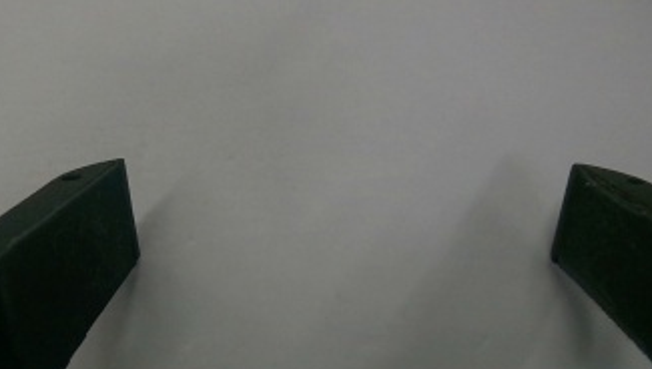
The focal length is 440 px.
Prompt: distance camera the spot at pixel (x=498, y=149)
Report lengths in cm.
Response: About 11.1 cm

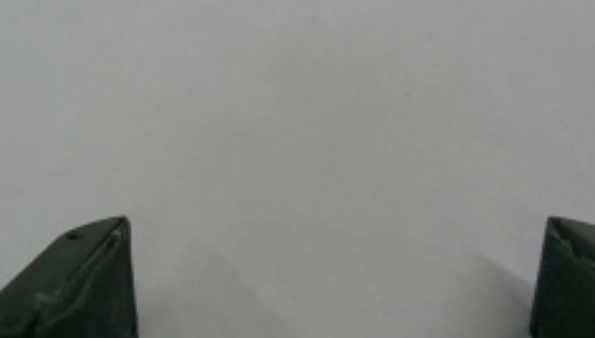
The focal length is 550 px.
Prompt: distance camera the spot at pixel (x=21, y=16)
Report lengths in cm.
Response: About 14.8 cm

